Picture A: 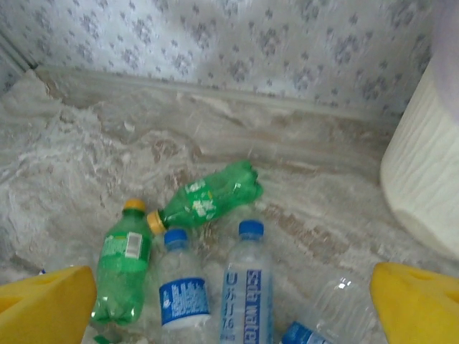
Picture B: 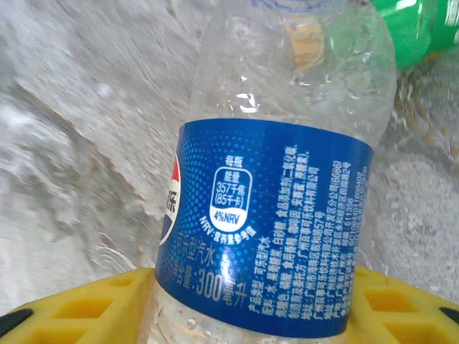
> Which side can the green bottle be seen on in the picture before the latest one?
left
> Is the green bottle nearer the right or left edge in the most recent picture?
right
